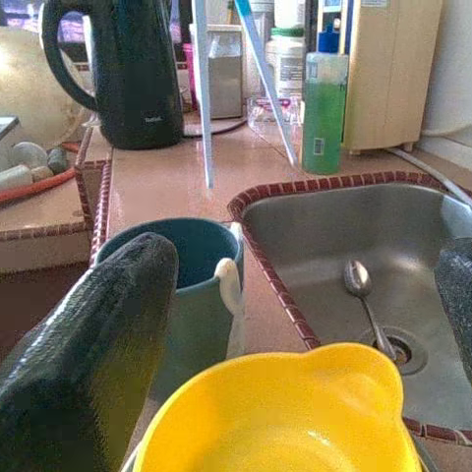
How much is the width of the green soap bottle at pixel (x=324, y=97)?
(1) 0.058 m (2) 0.028 m (3) 0.119 m (4) 0.013 m
(1) 0.058 m
I need to know which of the green soap bottle at pixel (x=324, y=97) and the bowl at pixel (x=283, y=412) is farther from the camera.
(1) the bowl (2) the green soap bottle
(2) the green soap bottle
Determine the length of the green soap bottle at pixel (x=324, y=97).
(1) 0.202 m (2) 0.413 m
(1) 0.202 m
What is the distance between the green soap bottle at pixel (x=324, y=97) and the bowl at pixel (x=283, y=412), measured point to point?
(1) 0.457 m (2) 0.238 m
(1) 0.457 m
